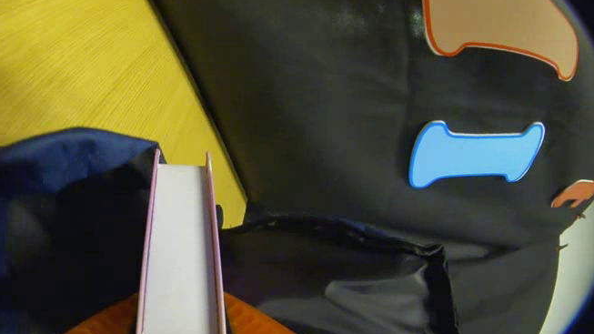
Operator: Say which is more distant from the camera: the book at (181, 317) or point (260, 32).
Robot: point (260, 32)
Operator: Estimate depth: point (270, 133).
Robot: around 17.5 in
Operator: Estimate how far from the lens point (346, 192) is.
Robot: around 22.0 in
Operator: Compute the depth difference, point (399, 219) minus point (168, 241).
Robot: around 20.5 in
Operator: What distance is point (211, 144) from the camera at?
Robot: around 18.7 in
Operator: Guess how far point (311, 156) is from the lens.
Robot: around 18.7 in
